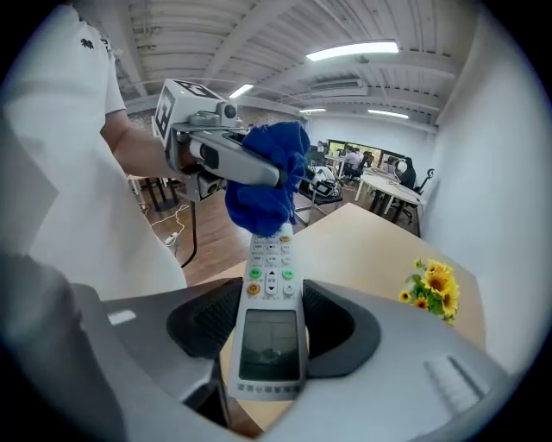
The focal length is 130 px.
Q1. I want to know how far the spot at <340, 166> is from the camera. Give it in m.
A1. 3.598 m

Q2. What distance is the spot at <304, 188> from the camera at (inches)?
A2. 66.4 in

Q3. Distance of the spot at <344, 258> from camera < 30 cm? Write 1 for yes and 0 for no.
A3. 0

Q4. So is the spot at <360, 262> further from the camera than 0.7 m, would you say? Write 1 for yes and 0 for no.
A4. 0

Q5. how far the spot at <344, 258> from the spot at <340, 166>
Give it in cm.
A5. 395.4 cm

